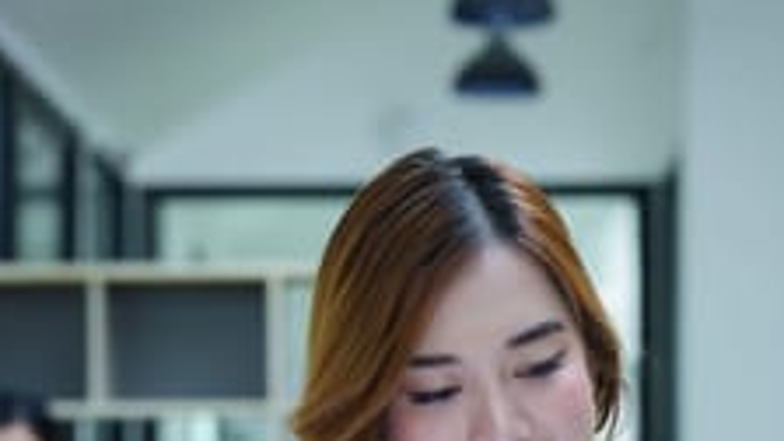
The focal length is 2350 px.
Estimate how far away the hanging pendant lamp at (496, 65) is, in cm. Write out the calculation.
Edge pixels: (453, 80), (540, 80)
Real size: about 28.6 cm
Size in the image = 540 - 453 = 87 px
Depth = focal length * real size / size in the image = 2350 * 28.6 / 87 = 772.5 cm
